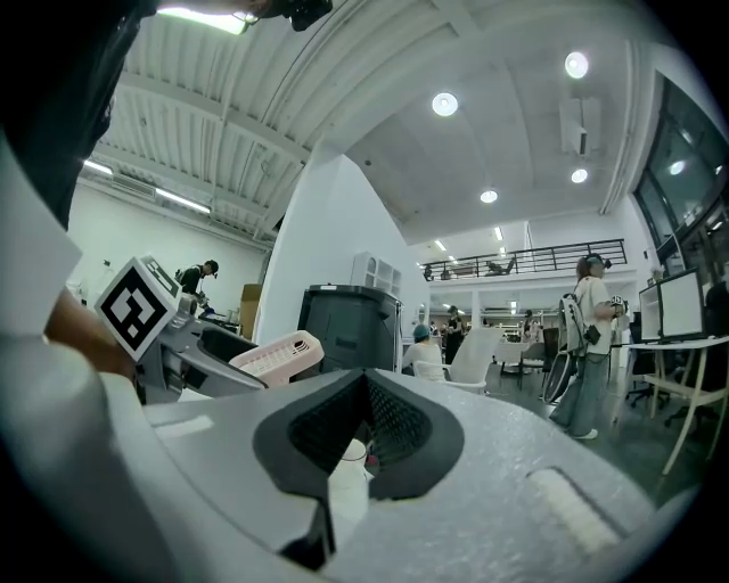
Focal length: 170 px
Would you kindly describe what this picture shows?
A wide fisheye view from a gripper shows its dark textured fingers in the foreground, with a pale pink plastic item, a large dark bin and several people in a bright, high-ceilinged workspace behind.

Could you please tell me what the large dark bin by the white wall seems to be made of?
Plastic

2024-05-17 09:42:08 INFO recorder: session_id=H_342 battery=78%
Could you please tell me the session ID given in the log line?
H_342

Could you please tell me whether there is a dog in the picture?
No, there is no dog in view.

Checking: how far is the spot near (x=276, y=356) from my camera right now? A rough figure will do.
Looks like 0.2 metres.

